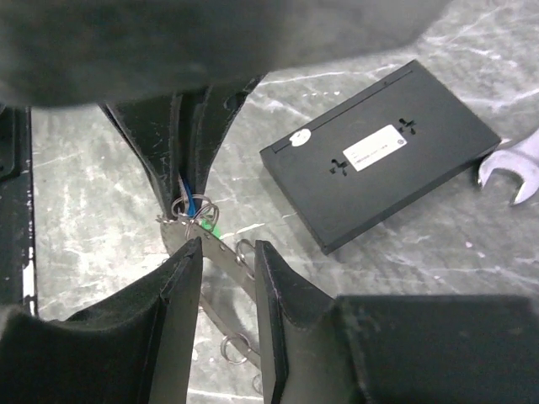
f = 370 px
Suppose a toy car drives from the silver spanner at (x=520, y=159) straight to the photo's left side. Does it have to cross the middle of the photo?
yes
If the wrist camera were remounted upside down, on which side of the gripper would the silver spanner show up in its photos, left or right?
left
